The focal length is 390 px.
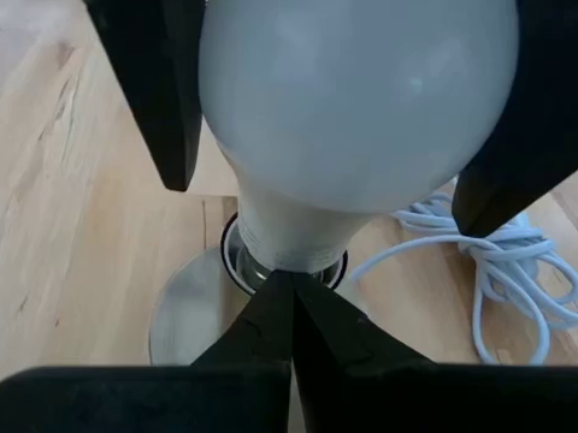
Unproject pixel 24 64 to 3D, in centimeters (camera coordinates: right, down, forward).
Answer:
(-21.1, -12.2, 29.5)

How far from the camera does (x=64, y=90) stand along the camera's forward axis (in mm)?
281

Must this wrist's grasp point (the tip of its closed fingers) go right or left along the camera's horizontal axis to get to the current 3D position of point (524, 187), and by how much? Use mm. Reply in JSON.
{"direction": "right", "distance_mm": 37}

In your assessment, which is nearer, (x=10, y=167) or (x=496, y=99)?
(x=496, y=99)

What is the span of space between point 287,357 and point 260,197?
0.033 meters

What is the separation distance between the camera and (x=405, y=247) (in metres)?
0.216

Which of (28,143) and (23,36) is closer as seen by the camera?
(28,143)

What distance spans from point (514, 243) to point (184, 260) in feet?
0.557

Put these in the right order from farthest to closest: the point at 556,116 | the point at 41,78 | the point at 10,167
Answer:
the point at 41,78, the point at 10,167, the point at 556,116

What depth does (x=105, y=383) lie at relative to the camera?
0.034 metres

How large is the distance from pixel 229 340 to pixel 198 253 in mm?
150

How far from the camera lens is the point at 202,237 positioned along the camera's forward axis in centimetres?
21.6

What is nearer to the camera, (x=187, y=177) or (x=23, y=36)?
(x=187, y=177)

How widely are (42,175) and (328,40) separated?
0.230m

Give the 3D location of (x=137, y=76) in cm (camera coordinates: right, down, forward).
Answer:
(-2.3, -2.1, 5.8)

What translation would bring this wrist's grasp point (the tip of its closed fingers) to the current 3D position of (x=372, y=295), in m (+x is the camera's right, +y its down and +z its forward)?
(0.042, 0.022, 0.100)

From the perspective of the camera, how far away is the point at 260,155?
67 millimetres

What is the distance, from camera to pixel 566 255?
25.3 cm

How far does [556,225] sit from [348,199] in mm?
263

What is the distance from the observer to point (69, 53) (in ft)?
1.033

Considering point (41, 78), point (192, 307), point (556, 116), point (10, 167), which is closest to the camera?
point (556, 116)

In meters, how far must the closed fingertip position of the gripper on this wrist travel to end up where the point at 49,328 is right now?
0.128

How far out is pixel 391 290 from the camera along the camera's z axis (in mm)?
214

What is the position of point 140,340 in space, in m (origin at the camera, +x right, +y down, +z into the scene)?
(-0.068, 0.057, 0.172)

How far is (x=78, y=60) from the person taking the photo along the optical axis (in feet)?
1.014

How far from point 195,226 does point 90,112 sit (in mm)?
130

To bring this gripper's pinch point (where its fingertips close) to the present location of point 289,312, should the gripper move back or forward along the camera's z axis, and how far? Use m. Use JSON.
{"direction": "back", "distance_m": 0.033}
